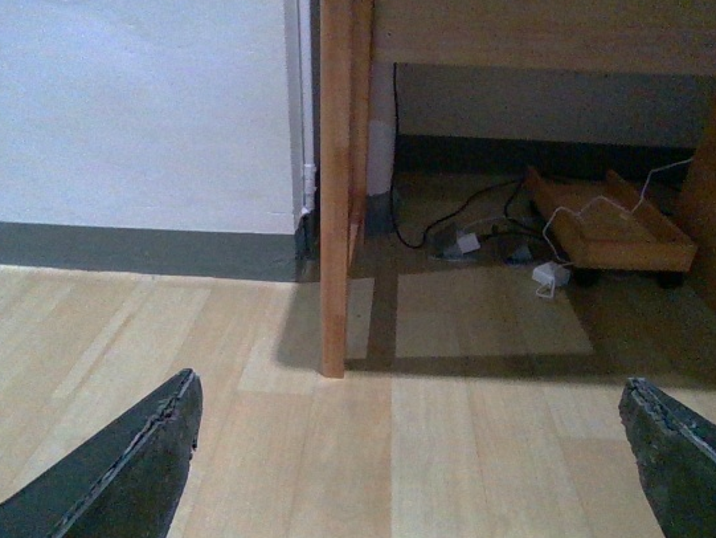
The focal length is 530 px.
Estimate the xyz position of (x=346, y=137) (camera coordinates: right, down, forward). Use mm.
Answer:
(-15, -164, 664)

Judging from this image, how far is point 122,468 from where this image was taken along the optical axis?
0.239ft

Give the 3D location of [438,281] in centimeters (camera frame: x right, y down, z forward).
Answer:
(17.0, 2.7, 111.0)

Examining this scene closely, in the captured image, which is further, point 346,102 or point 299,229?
point 299,229

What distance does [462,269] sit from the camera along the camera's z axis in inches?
45.31

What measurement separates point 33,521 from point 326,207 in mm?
656

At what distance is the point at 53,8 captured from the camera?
93.8 centimetres

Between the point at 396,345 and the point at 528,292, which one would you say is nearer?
the point at 396,345

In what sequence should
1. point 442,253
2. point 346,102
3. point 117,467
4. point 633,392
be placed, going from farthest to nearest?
point 442,253, point 346,102, point 633,392, point 117,467

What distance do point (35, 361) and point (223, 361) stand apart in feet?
1.001

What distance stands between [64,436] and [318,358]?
0.386m

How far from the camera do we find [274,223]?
114.9 cm

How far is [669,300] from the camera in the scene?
1.070 m

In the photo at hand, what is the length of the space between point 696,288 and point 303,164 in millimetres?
876

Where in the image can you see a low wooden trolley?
(608, 228)

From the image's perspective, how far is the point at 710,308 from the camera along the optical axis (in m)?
1.053

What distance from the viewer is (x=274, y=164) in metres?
1.084

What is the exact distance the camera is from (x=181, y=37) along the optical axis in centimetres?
95.8
